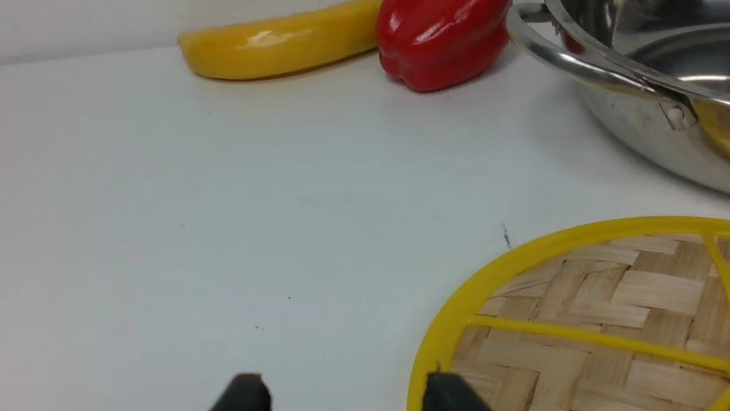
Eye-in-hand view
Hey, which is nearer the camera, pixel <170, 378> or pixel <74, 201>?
pixel <170, 378>
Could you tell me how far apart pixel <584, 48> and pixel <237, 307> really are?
around 200 millimetres
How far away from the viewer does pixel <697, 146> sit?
around 346 millimetres
